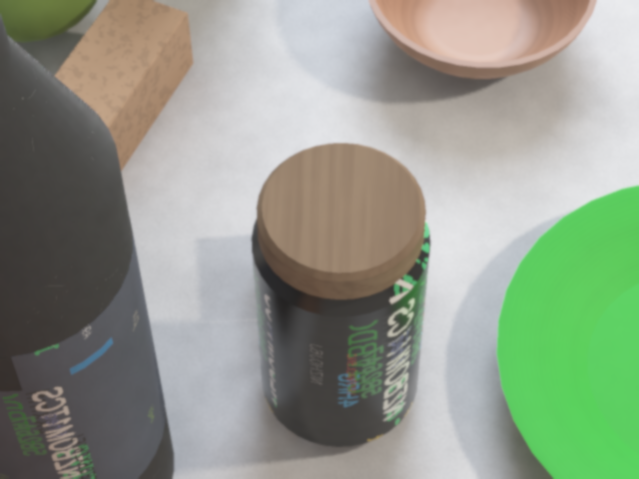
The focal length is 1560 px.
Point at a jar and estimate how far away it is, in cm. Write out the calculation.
Position in the image: (340, 291)
Edge pixels: (255, 294), (425, 294)
Size in the image = 425 - 255 = 170 px
Actual size ~ 5.9 cm
Distance from the camera = focal length * actual size / size in the image = 1560 * 5.9 / 170 = 54.1 cm
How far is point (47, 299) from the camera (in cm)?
43.4
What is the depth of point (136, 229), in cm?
65.8
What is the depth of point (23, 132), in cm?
40.5
